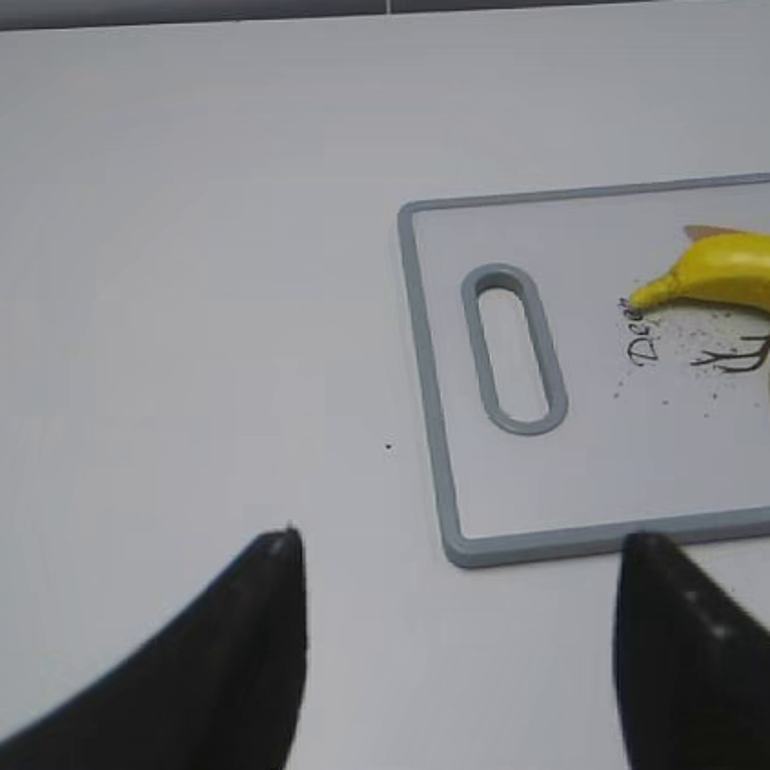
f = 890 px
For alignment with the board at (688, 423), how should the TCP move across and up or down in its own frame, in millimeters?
Right by 108 mm, down by 97 mm.

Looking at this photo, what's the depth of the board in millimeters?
409 mm.

